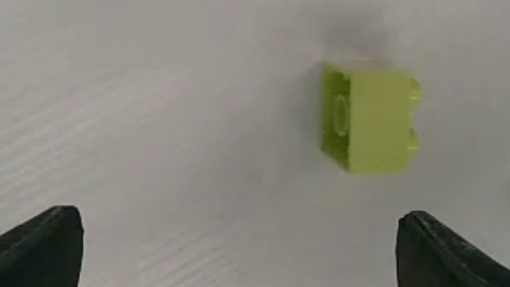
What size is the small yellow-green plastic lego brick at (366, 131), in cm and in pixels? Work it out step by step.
Actual size ≈ 3.3 cm
Opposite edges: (364, 175), (371, 67)
Apparent size = √((371 − 364)² + (175 − 67)²) = 108 px
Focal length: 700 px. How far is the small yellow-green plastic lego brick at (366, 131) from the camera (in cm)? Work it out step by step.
Depth = focal length × actual size ÷ apparent size = 700 × 3.3 ÷ 108 = 21.4 cm
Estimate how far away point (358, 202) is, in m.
0.24
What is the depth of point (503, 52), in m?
0.24
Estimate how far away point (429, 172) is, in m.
0.25
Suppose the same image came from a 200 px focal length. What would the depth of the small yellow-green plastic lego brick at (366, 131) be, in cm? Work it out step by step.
Depth = focal length × actual size ÷ apparent size = 200 × 3.3 ÷ 108 = 6.1 cm
